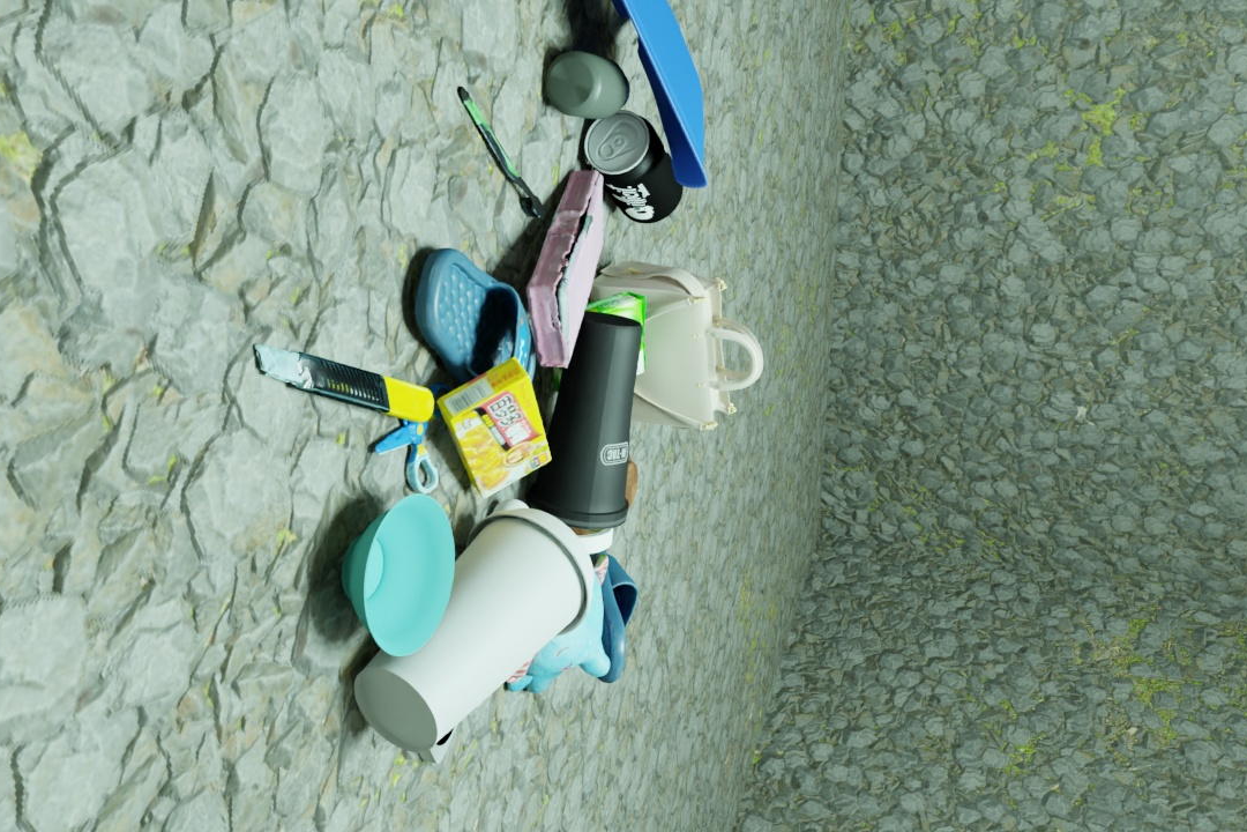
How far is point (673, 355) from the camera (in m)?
1.151
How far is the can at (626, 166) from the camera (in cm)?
115.9
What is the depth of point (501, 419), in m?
0.908
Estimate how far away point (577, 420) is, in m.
1.036
